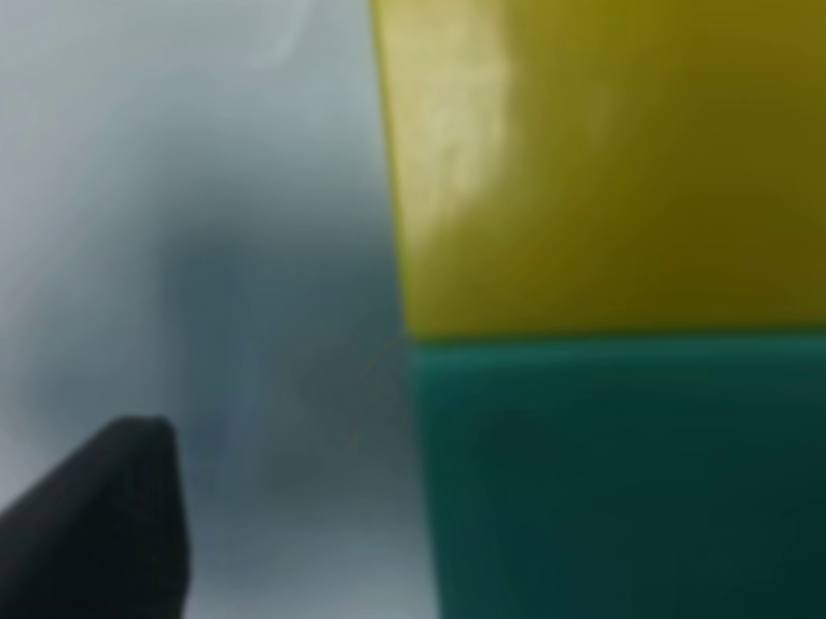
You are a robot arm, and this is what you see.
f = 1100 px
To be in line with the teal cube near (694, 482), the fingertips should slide 1.3 cm to the right.
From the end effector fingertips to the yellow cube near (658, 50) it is 5.5 cm.
